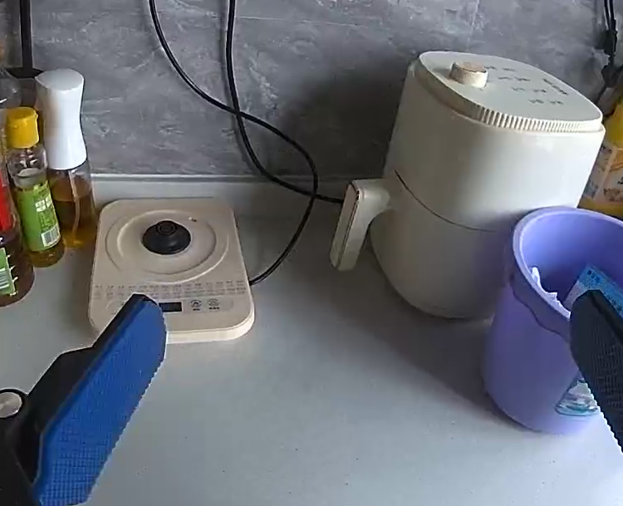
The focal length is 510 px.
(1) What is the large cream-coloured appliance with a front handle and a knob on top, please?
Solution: An air fryer
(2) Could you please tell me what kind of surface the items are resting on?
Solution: The items are resting on a smooth, light grey countertop.
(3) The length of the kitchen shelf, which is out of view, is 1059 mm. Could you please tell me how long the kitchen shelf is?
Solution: The kitchen shelf is 1059 mm long.
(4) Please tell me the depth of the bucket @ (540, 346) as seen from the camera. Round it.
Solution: 40 cm.
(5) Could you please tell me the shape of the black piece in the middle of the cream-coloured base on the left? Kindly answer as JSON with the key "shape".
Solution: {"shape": "round"}
